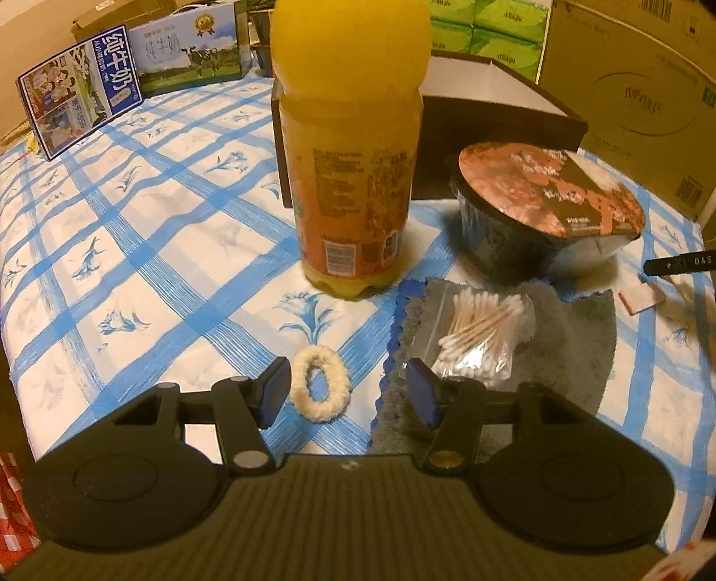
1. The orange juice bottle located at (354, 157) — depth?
Roughly 0.170 m.
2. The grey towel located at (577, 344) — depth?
Roughly 0.211 m.
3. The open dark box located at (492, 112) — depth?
Roughly 0.263 m.
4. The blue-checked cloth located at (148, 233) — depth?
Roughly 0.307 m.
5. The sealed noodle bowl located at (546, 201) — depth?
Roughly 0.214 m.
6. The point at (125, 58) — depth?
Roughly 0.499 m.
